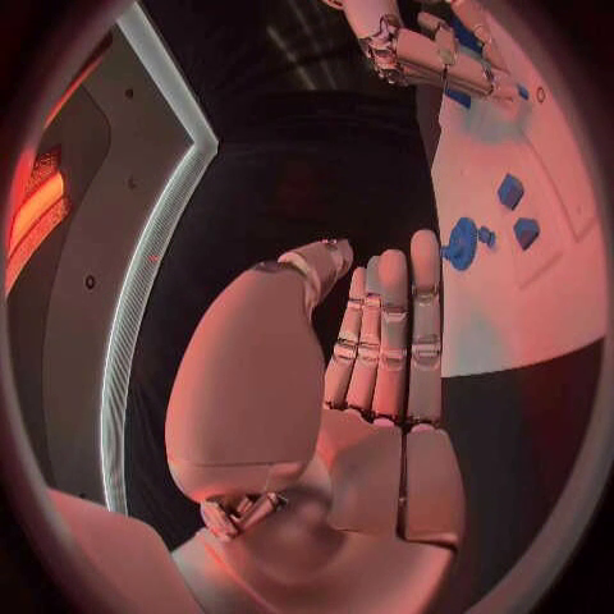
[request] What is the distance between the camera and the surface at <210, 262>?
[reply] around 38.6 in
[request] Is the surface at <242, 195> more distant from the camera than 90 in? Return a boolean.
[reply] false
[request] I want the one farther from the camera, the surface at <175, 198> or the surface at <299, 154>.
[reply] the surface at <175, 198>
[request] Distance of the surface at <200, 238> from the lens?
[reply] around 42.2 in
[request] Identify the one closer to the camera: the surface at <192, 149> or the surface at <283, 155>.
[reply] the surface at <283, 155>
